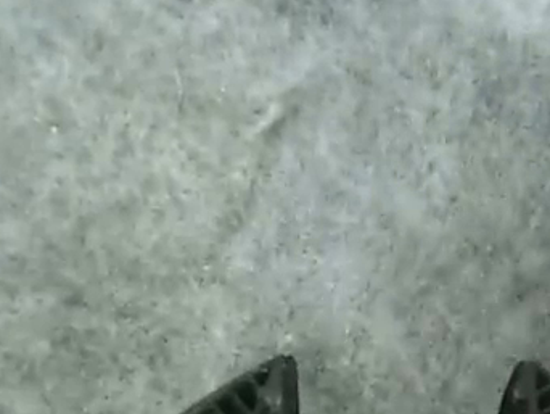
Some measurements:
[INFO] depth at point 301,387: 0.134 meters
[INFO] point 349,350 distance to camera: 0.137 meters
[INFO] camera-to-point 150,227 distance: 0.133 meters
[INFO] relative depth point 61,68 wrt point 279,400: 0.021 meters
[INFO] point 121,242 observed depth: 0.132 meters
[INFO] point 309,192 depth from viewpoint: 0.139 meters
